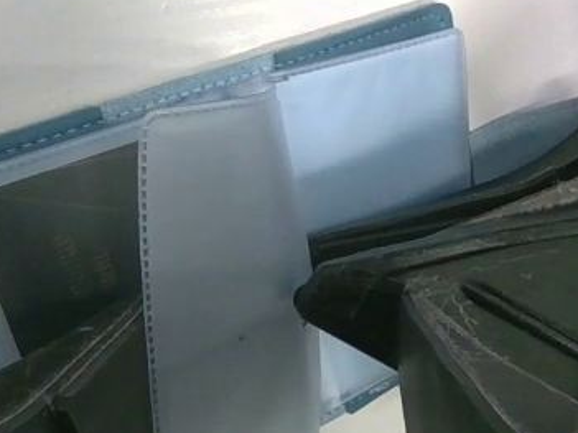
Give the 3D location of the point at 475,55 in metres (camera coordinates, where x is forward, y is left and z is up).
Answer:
(0.208, -0.054, 0.047)

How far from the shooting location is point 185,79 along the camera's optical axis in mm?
159

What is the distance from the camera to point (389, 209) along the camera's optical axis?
196mm

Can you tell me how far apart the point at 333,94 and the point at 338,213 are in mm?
31

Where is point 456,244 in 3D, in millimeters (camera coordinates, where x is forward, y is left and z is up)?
(151, -36, -6)

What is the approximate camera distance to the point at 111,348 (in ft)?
0.356

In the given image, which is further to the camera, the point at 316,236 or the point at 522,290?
the point at 316,236

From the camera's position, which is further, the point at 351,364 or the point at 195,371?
the point at 351,364

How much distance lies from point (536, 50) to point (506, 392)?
16.1 cm

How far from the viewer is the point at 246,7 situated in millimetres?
164

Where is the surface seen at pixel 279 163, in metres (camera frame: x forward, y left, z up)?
(0.160, 0.002, 0.012)

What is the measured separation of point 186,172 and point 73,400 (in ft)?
0.195

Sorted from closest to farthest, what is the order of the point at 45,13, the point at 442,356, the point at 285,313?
the point at 442,356
the point at 45,13
the point at 285,313

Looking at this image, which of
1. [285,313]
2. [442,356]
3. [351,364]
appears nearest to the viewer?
[442,356]

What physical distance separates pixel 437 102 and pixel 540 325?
0.076m

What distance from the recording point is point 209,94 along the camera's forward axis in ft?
0.535

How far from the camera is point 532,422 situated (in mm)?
79

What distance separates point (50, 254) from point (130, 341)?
0.040 m

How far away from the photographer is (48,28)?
0.141 m

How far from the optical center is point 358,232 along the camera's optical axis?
7.14 inches

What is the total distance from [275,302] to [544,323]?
0.059m

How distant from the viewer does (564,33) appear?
22.9cm

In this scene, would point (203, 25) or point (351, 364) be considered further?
point (351, 364)
